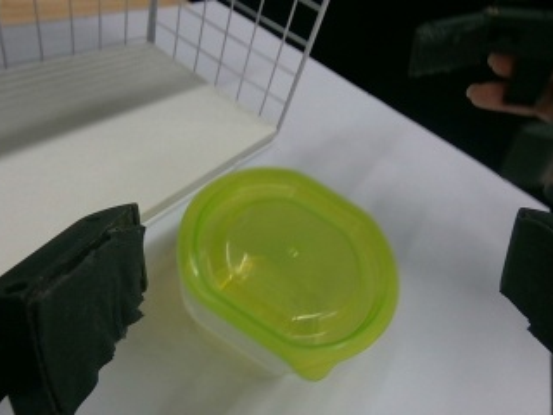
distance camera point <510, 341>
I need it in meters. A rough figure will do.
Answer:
Its depth is about 0.26 m.
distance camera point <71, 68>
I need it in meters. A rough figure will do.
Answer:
Its depth is about 0.28 m.
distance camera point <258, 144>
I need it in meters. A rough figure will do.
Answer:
Its depth is about 0.30 m.
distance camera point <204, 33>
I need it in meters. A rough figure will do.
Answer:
Its depth is about 0.42 m.
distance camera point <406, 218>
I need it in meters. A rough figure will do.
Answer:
Its depth is about 0.32 m.
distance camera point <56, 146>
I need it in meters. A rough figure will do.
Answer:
Its depth is about 0.23 m.
